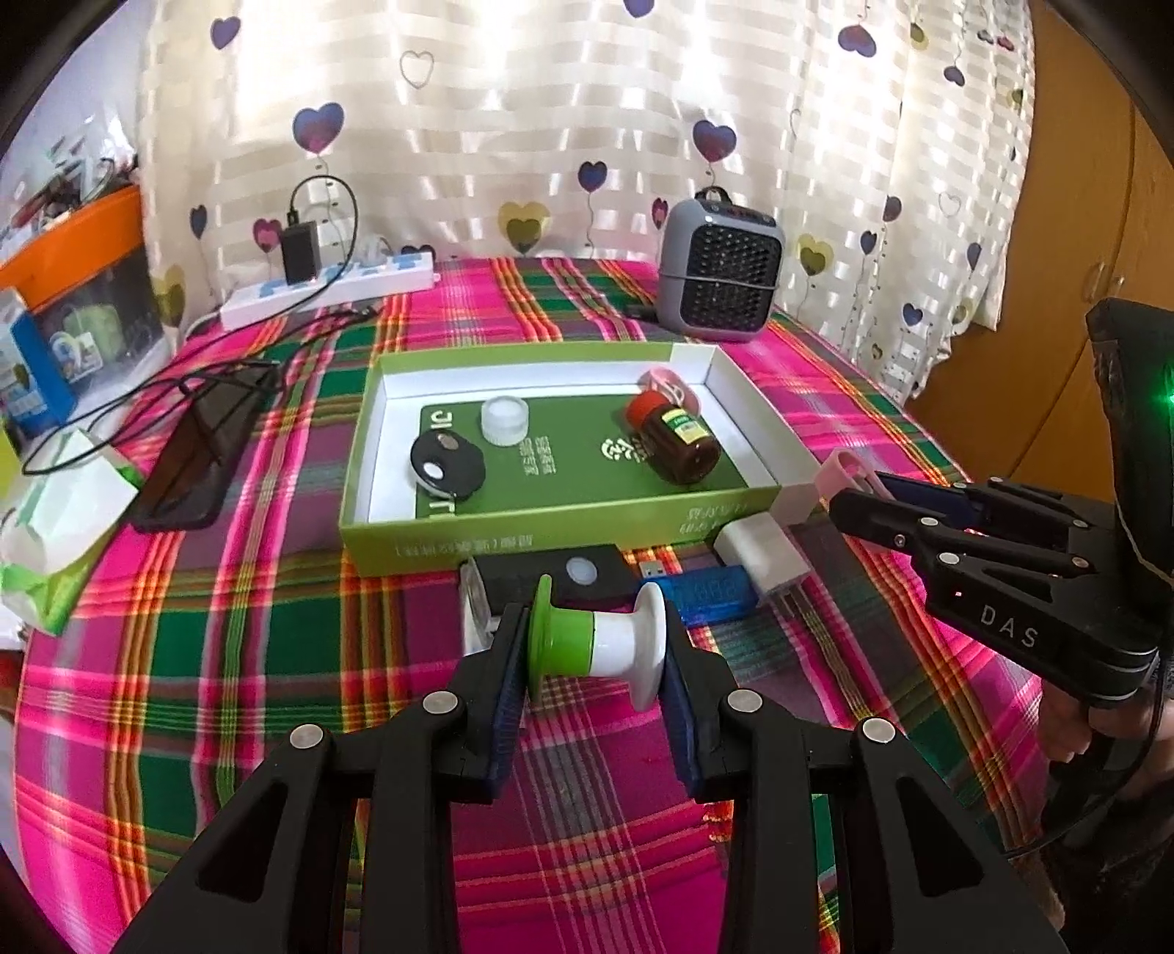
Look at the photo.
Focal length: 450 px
A graduated filter darkens the photo progressively toward its bottom edge. Which of the brown bottle at pixel <682, 448> or the white power strip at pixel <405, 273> gets darkened more?
The brown bottle
A rangefinder aimed at the white power strip accidentally measured the brown bottle at pixel <682, 448> instead. Is the resulting reading for the white power strip too low or too high?
Too low
With the camera turning leftward, would whatever is at the centre of the current view leave the shot earlier or later than the white power strip?
Earlier
In this photo, which way should my eyes move to go from the brown bottle at pixel <682, 448> to the white power strip, right or left?
Left
If a horizontal line swept down the image from its top edge, which would it touch first, the white power strip or the brown bottle at pixel <682, 448>?
The white power strip
The arm sets a ruler down so it separates the white round cap at pixel <503, 415> from the brown bottle at pixel <682, 448>. Which side of the ruler is the brown bottle at pixel <682, 448> on in the image, left or right?
Right
